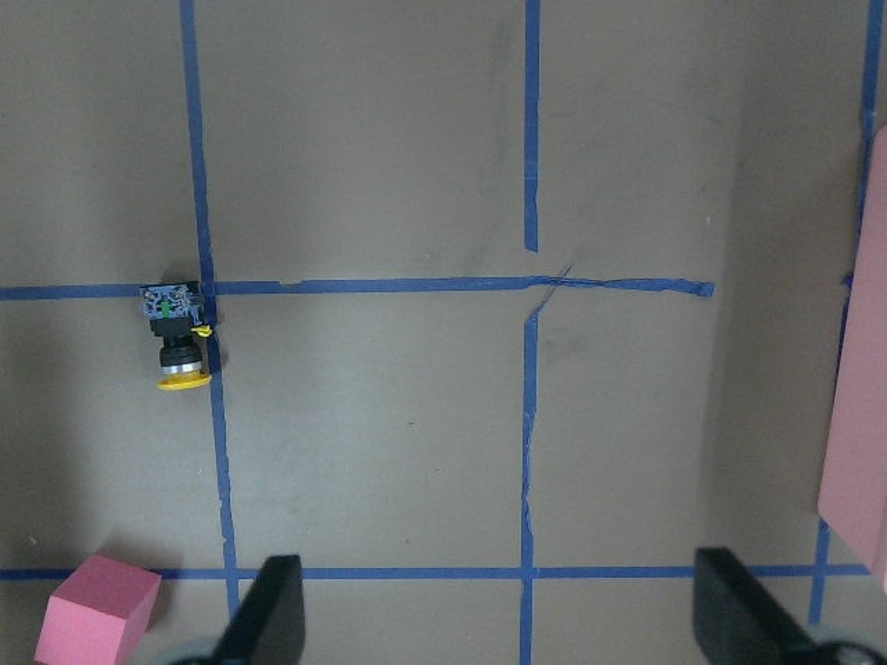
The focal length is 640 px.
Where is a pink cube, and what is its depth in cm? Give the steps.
Pixel: (100, 608)
Endpoints: (48, 603), (143, 631)
Size in pixels = √((143 − 48)² + (631 − 603)²) = 99 px
True size ≈ 7.2 cm
Distance = focal length × true size ÷ size in pixels = 640 × 7.2 ÷ 99 = 46.5 cm
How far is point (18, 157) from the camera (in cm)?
46.6
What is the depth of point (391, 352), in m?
0.487
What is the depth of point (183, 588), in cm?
52.7
